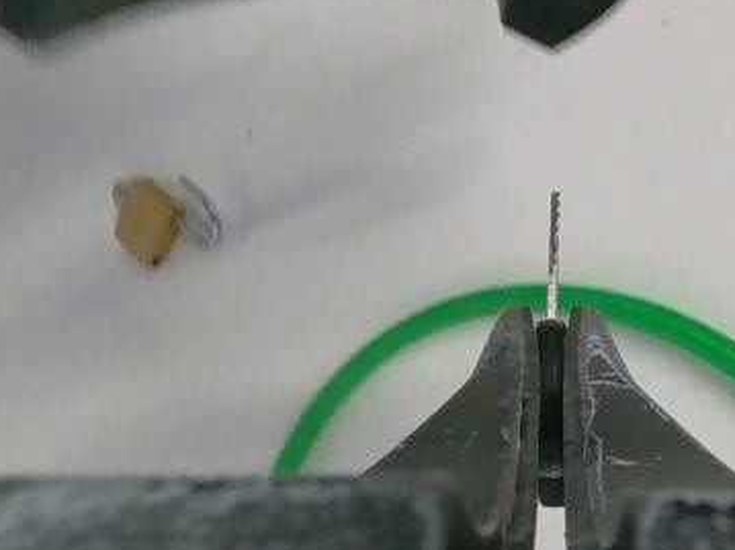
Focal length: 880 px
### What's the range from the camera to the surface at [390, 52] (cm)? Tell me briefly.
Seen from the camera, the surface at [390, 52] lies at a depth of 40.1 centimetres.

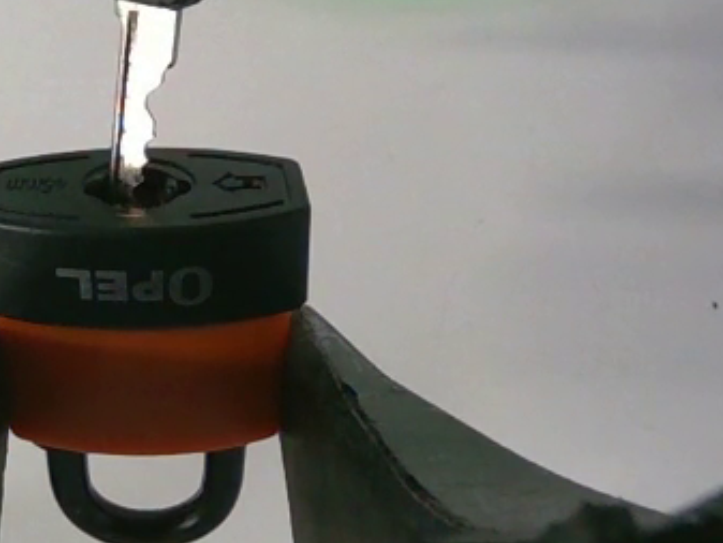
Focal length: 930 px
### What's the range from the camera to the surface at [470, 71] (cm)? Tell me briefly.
Seen from the camera, the surface at [470, 71] lies at a depth of 31.9 centimetres.

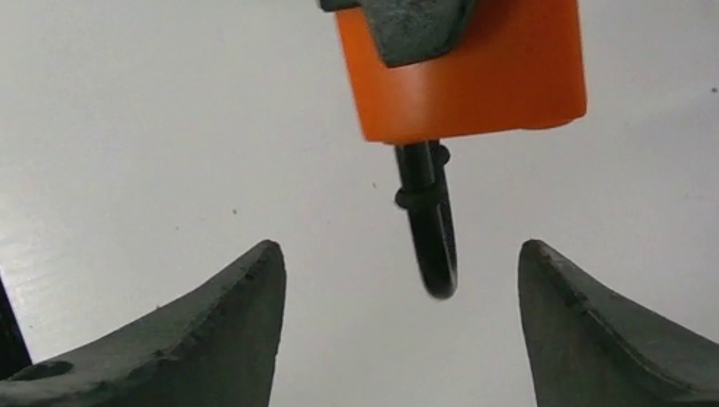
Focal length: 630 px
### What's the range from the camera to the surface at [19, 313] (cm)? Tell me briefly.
Seen from the camera, the surface at [19, 313] lies at a depth of 30.5 centimetres.

